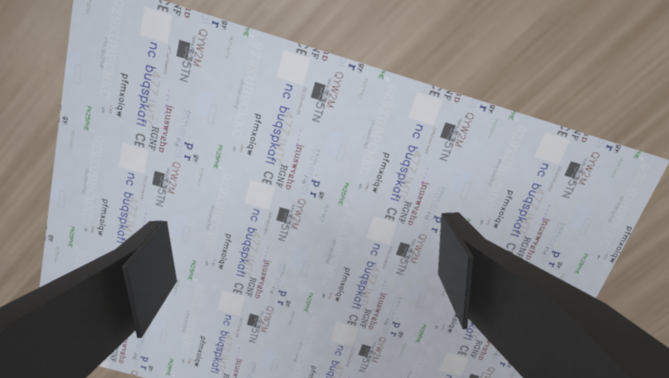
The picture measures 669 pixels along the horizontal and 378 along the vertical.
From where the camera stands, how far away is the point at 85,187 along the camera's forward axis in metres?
0.230

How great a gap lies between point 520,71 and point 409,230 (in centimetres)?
9.5

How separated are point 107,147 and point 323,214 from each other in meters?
0.115

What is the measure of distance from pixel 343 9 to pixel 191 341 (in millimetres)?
199

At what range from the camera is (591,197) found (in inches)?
8.87

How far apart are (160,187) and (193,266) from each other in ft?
0.155

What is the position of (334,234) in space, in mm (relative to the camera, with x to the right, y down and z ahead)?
(0, 24, 234)

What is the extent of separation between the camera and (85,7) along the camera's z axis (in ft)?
0.671

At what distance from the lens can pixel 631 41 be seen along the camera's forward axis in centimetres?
20.4

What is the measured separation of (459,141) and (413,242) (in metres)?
0.058

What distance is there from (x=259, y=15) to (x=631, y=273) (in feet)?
0.771

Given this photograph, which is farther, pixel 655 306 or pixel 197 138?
pixel 655 306

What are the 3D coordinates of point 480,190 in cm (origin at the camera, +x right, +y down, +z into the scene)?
(7.5, 0.1, 22.6)

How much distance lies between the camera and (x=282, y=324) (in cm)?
25.1

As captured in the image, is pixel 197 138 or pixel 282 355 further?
pixel 282 355

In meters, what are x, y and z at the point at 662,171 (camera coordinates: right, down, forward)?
(0.164, -0.009, 0.221)

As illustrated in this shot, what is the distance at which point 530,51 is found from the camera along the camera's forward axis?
0.206 metres

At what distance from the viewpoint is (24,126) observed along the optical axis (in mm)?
221

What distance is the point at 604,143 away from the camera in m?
0.217

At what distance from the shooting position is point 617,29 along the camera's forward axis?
20.2 cm
